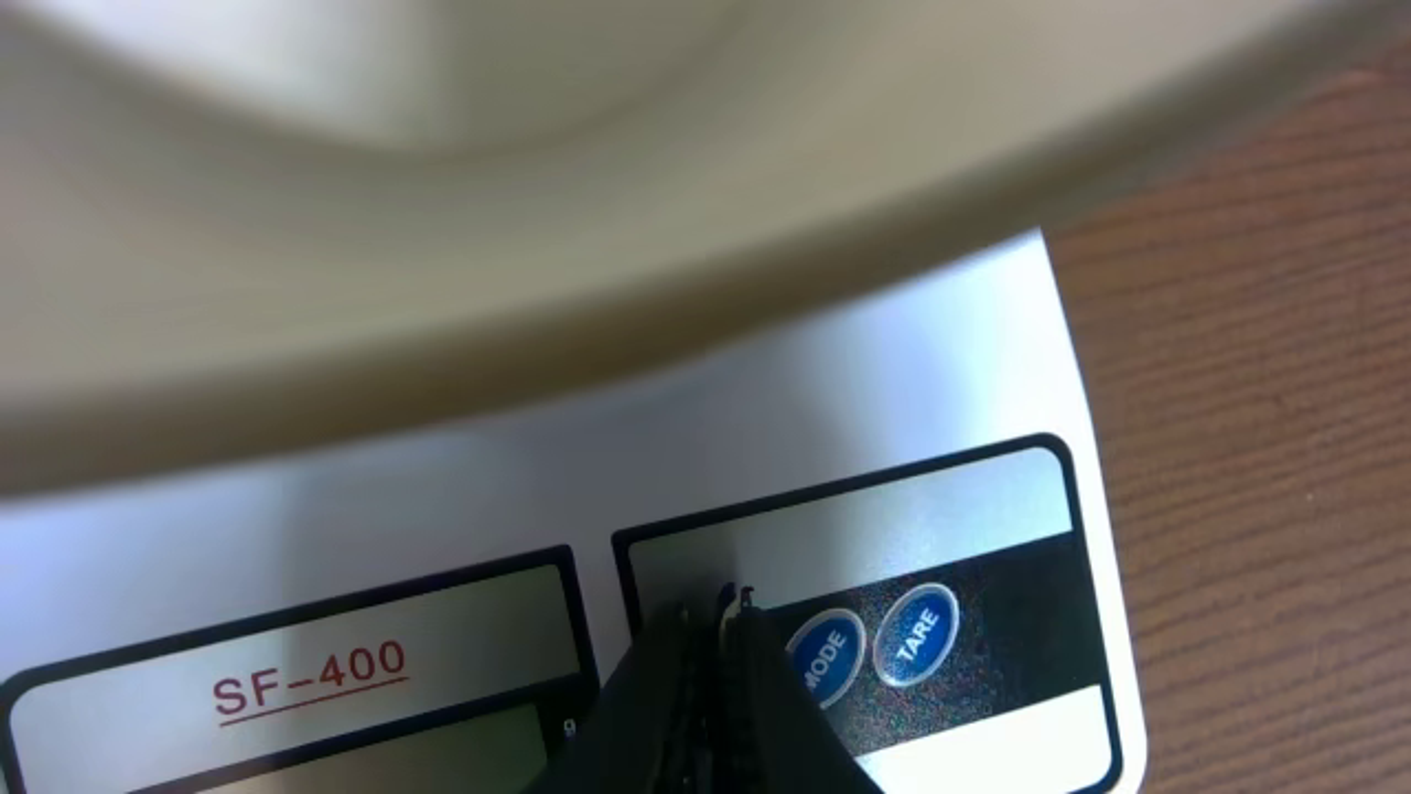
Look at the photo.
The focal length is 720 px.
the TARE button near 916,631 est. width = 0.011 m
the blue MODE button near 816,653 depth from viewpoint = 0.100 m
